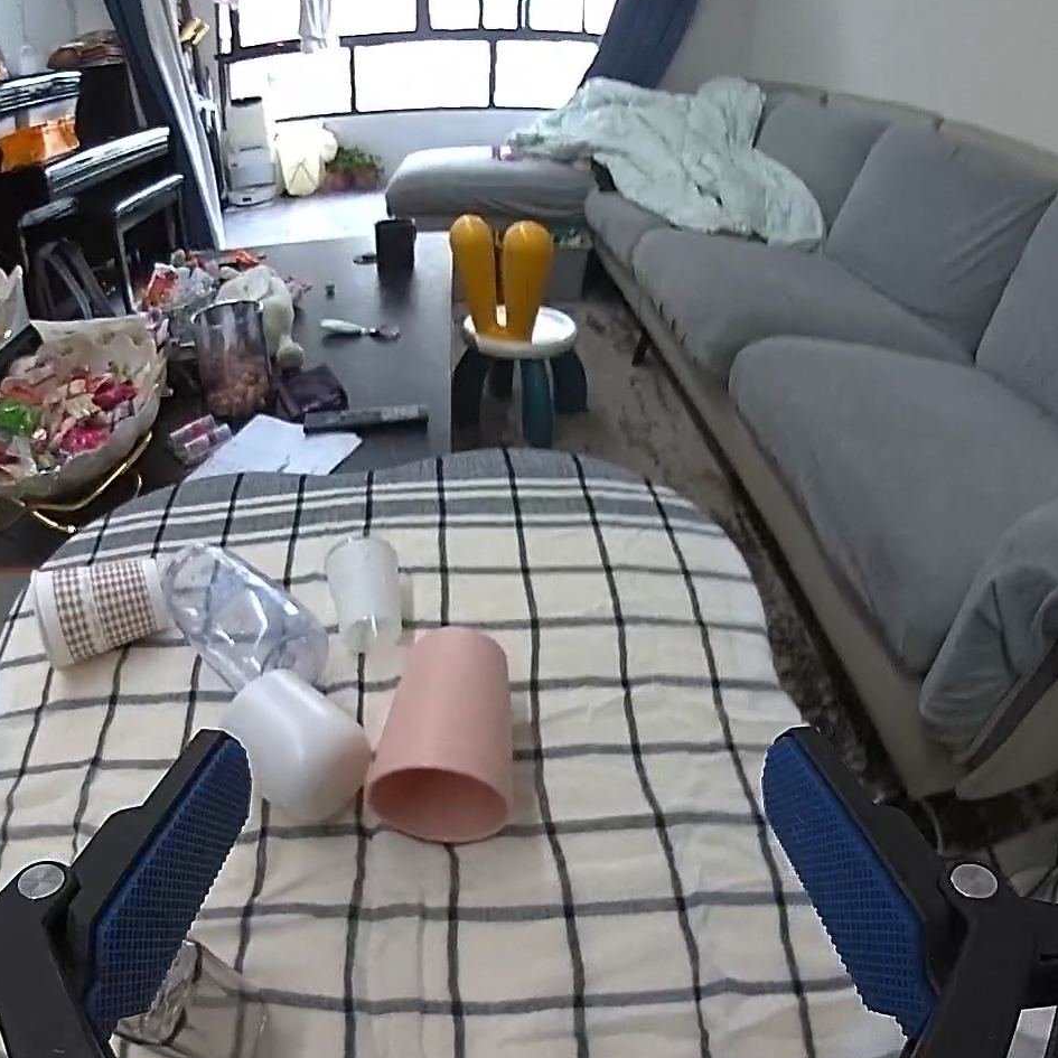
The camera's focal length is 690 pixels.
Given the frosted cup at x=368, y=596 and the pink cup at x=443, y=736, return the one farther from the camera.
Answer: The frosted cup
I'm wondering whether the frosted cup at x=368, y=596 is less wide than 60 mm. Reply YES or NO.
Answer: YES
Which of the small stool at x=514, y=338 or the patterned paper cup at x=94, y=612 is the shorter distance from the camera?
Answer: The patterned paper cup
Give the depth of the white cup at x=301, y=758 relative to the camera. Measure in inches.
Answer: 13.0 in
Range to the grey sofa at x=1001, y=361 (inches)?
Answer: 42.9 in
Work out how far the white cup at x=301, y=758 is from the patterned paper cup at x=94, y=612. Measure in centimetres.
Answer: 19.9 cm
